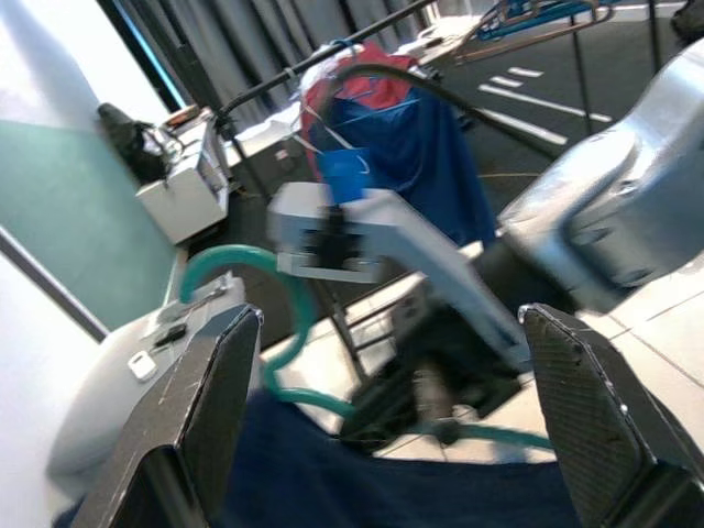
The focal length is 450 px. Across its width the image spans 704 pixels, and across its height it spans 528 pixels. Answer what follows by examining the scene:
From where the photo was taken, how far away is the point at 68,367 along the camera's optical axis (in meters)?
1.235

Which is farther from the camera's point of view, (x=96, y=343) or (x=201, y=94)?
(x=96, y=343)

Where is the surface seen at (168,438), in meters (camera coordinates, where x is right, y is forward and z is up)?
(-0.028, 0.066, -0.026)

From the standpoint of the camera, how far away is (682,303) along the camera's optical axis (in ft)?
3.629

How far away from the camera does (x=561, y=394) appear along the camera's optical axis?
9.0 centimetres

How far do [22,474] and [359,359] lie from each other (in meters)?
0.818

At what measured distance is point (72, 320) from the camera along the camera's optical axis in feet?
4.409

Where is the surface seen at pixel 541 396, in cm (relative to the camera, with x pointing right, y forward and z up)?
(4.2, 10.0, -3.0)

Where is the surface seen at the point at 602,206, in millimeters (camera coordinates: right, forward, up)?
(107, 191, 24)

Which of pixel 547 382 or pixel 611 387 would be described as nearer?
pixel 611 387

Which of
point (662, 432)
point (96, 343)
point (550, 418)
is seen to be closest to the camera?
point (662, 432)

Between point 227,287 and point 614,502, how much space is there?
130.2 centimetres

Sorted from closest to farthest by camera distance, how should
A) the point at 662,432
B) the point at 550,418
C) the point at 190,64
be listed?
the point at 662,432 → the point at 550,418 → the point at 190,64

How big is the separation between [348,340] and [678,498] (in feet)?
3.847

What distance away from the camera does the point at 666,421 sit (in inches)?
2.72

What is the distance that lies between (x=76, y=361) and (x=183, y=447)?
146.1cm

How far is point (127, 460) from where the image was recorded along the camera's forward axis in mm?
64

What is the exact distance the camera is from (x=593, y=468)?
0.077 metres

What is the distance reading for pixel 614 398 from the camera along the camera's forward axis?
73 millimetres

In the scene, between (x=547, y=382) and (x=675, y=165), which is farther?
(x=675, y=165)

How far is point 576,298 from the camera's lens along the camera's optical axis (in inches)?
8.01

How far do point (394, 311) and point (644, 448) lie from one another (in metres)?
0.164

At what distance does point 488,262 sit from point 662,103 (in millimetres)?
101
